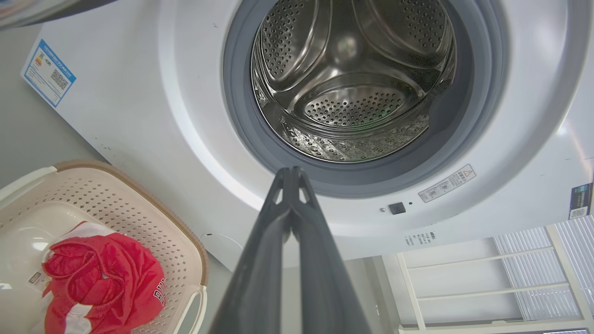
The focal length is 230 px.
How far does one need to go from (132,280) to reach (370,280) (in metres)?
1.535

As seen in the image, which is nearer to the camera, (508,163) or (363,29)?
(508,163)

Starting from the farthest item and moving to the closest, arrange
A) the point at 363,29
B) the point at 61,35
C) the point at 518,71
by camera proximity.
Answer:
1. the point at 363,29
2. the point at 61,35
3. the point at 518,71

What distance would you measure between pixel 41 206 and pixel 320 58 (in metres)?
0.654

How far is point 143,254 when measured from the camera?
0.384 meters

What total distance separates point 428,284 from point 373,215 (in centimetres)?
169.9

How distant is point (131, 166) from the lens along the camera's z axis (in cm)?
42.9

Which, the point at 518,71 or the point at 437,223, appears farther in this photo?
the point at 437,223

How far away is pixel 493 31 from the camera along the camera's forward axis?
0.733 feet

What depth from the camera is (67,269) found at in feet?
1.016

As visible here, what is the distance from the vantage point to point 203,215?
471mm

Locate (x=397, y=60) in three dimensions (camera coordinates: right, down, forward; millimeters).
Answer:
(266, -262, 593)

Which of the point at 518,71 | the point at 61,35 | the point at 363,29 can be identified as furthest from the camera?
the point at 363,29

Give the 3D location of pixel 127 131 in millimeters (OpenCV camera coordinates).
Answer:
(-281, -49, 378)

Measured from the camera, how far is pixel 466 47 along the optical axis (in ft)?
0.786

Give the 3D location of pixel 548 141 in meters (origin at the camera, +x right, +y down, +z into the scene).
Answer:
(0.298, -0.023, 0.255)

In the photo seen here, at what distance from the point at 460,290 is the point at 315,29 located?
1.907 m

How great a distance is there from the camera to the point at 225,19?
0.269 meters

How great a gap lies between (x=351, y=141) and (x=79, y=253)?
0.660 metres

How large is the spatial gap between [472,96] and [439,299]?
1.926 m

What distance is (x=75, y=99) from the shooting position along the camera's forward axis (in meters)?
0.362

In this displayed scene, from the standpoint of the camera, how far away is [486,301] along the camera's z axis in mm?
1490

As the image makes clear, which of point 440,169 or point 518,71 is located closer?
point 518,71
